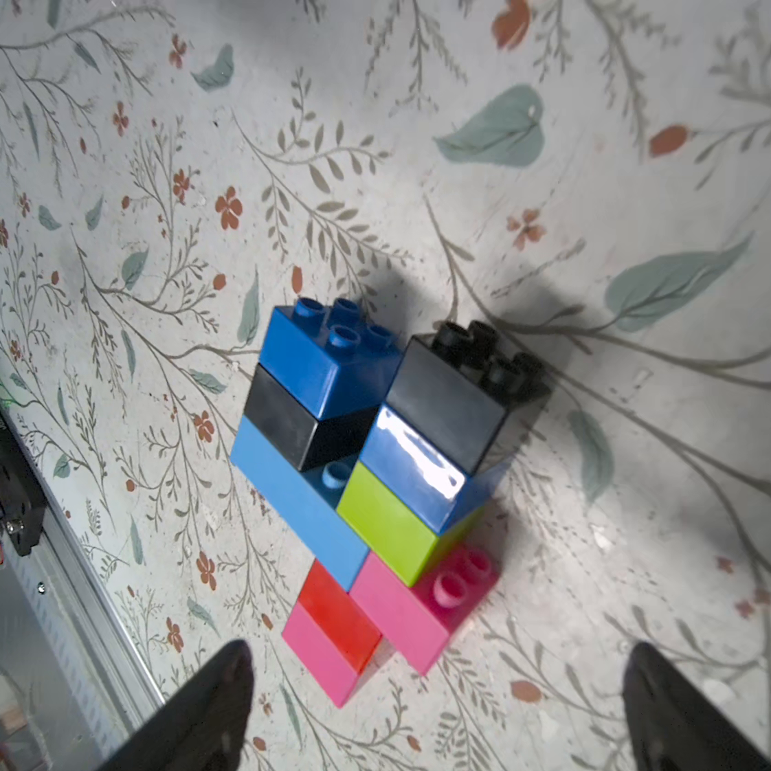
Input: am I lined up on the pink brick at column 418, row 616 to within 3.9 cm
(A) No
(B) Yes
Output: (B)
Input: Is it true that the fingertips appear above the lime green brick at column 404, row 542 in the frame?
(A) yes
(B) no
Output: (B)
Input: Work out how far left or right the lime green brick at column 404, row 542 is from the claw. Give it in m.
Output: left: 0.012 m
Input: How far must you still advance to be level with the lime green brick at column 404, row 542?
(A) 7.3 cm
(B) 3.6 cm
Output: (B)
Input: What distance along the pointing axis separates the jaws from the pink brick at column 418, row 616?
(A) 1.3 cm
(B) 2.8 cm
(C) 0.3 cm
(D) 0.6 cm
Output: (B)
